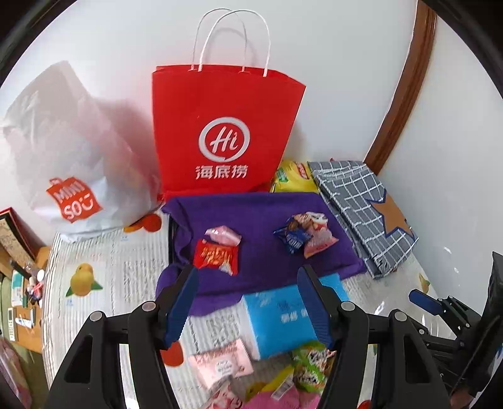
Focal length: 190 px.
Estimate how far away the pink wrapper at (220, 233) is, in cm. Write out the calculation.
Actual span ≈ 5.1 cm
Edges: (210, 228), (238, 243)
Apparent span = √((238 - 210)² + (243 - 228)²) = 32 px
Depth = focal length × actual span / apparent span = 190 × 5.1 / 32 = 30.3 cm
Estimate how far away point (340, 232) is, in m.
0.364
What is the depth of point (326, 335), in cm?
6.5
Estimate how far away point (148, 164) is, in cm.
37.0
